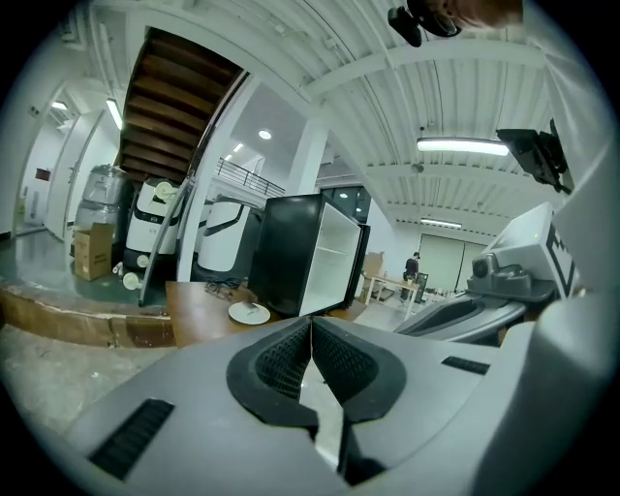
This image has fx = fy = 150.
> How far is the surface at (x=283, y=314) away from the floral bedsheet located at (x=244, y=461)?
Not in view.
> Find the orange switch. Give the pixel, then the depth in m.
Not found.
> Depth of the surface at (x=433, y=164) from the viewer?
2.177 m.
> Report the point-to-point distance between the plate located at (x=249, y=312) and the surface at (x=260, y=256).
0.288 m.
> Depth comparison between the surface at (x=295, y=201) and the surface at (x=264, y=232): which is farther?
The surface at (x=264, y=232).
